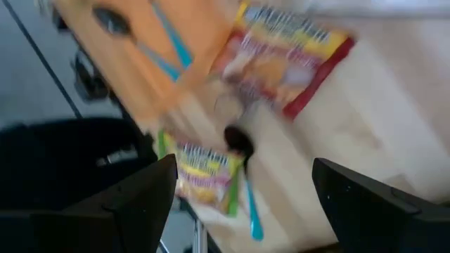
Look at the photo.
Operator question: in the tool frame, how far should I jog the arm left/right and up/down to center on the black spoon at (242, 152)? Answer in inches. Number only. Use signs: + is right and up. +0.6, -3.8
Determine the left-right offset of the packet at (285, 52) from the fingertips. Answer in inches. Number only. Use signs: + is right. +2.0
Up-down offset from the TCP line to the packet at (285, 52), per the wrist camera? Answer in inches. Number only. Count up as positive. +1.8
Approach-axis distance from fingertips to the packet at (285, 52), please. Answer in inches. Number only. 5.7
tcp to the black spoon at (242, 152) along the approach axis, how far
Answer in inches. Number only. 8.1
